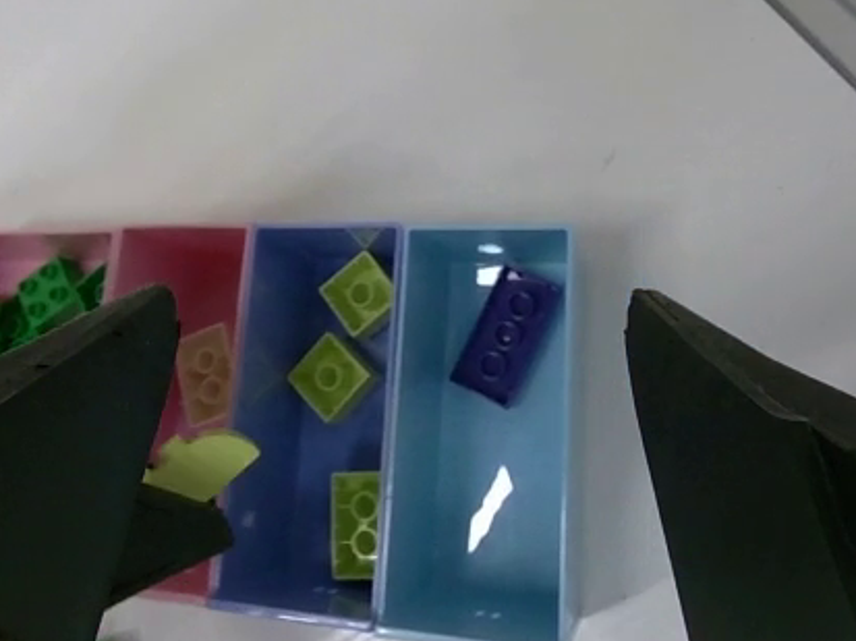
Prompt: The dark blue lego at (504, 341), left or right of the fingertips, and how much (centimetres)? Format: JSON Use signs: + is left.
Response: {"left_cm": -4.1}

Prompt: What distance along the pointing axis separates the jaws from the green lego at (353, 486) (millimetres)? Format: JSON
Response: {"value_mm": 64}

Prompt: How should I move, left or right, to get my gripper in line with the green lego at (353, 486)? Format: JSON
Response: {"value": "left"}

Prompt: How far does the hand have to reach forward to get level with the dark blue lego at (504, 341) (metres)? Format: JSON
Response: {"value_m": 0.120}

